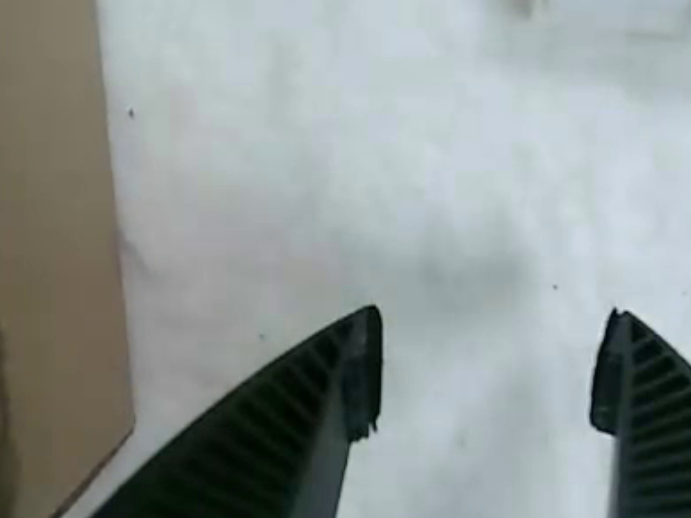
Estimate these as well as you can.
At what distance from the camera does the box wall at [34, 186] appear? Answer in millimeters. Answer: It's roughly 107 millimeters from the lens.
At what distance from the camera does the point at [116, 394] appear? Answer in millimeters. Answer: It's roughly 138 millimeters from the lens.
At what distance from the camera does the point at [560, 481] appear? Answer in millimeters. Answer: It's roughly 144 millimeters from the lens.
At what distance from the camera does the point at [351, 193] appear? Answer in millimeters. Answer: It's roughly 141 millimeters from the lens.
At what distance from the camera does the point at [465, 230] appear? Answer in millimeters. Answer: It's roughly 140 millimeters from the lens.
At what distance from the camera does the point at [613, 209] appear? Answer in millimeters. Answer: It's roughly 137 millimeters from the lens.
